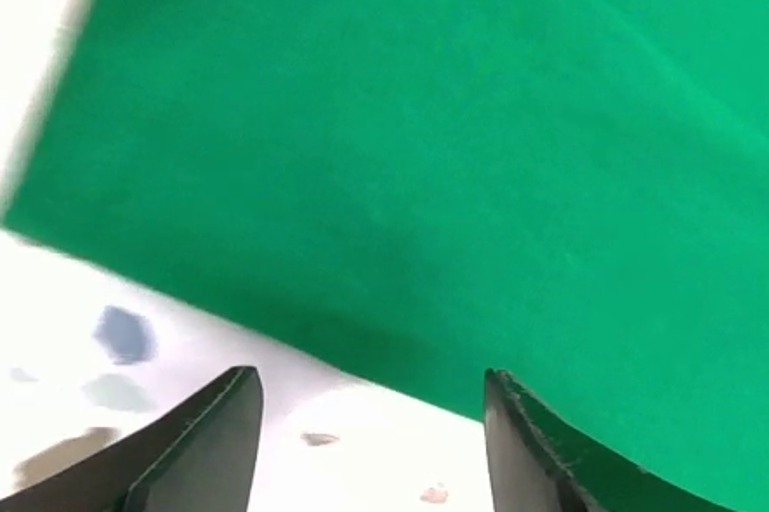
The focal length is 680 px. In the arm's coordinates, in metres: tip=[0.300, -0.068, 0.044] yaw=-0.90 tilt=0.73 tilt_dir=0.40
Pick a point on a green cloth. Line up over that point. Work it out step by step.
Green cloth: pixel (591, 124)
Going straight down, the gripper lands at: (344, 345)
Error right in the picture: about 0.070 m
Error up in the picture: about 0.059 m
Picture right, in the arm's axes = (cos(yaw), sin(yaw)) = (cos(-0.90), sin(-0.90)) = (0.622, -0.783)
Picture up, in the arm's axes = (-sin(yaw), cos(yaw)) = (0.783, 0.622)
Move = error right * picture right + error up * picture up = 0.070 * (0.622, -0.783) + 0.059 * (0.783, 0.622) = (0.090, -0.018) m
New position = tip + move = (0.300, -0.068) + (0.090, -0.018) = (0.390, -0.086) m
Distance to move = sqrt(0.090^2 + (-0.018)^2) = 0.092 m
Lined up already (within 0.02 m)? 0.092 >= 0.02, so no
